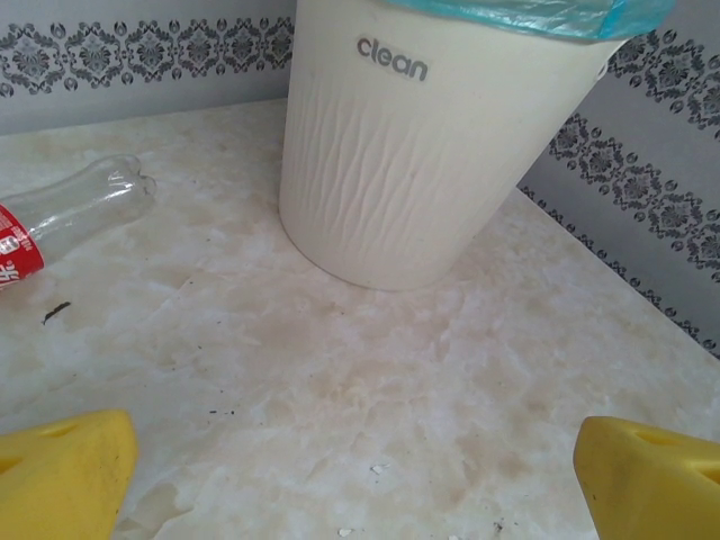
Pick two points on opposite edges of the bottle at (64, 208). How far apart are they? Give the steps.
True size ≈ 5.2 cm
Endpoints: (52, 184), (81, 242)
Size in pixels = sqrt((81 - 52)^2 + (242 - 184)^2) = 65 px
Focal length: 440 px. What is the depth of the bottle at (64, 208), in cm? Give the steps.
Distance from the camera = focal length * true size / size in pixels = 440 * 5.2 / 65 = 35.2 cm
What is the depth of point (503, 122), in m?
0.30
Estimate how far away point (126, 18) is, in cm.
46.9
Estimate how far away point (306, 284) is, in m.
0.44
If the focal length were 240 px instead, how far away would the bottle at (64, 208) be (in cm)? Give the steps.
Distance from the camera = focal length * true size / size in pixels = 240 * 5.2 / 65 = 19.2 cm
